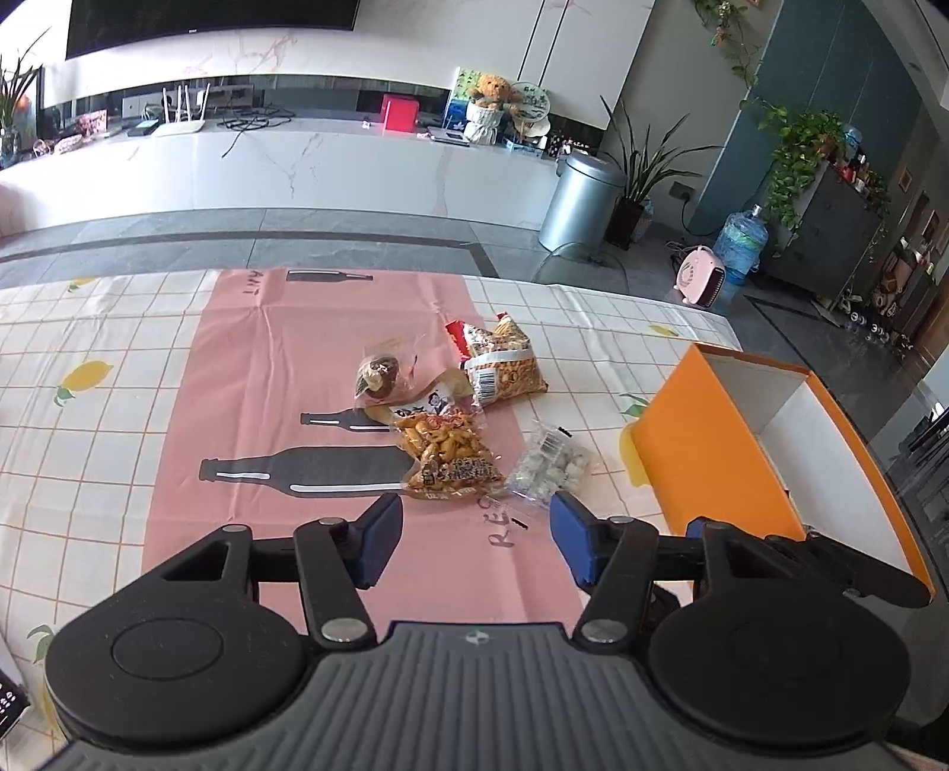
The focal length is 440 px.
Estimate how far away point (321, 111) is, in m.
1.44
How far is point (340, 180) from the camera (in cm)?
142.9
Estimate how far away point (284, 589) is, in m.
0.23
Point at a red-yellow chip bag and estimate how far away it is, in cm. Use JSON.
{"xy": [499, 360], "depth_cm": 37.2}
